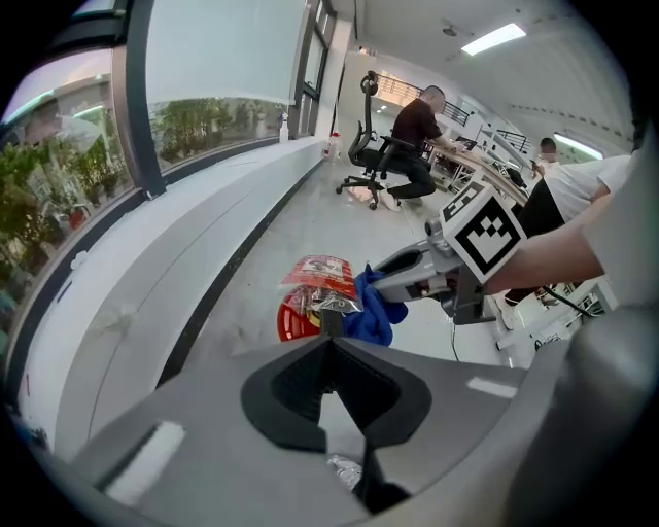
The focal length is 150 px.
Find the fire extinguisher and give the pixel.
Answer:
(293,322)

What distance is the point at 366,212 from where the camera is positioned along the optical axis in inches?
51.40

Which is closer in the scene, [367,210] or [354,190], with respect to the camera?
[367,210]

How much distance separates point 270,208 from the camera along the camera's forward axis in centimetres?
92.3

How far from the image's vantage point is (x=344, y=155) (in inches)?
86.31

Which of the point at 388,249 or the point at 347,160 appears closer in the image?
the point at 388,249

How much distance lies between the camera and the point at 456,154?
99.8 centimetres

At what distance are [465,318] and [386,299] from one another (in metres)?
0.106

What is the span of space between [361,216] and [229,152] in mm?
1053

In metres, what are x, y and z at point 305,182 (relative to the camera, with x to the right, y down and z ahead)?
(-0.236, -0.843, 1.558)

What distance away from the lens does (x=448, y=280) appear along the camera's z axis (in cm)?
14.7

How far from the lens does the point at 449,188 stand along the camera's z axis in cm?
317.4

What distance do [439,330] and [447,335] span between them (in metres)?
0.057

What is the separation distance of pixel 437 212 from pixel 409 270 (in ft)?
7.083

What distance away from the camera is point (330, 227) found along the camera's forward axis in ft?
3.457

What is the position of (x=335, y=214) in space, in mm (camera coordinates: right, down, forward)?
(62, -366, 1191)

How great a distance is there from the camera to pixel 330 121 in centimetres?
196.7

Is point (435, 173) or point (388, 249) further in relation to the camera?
point (435, 173)
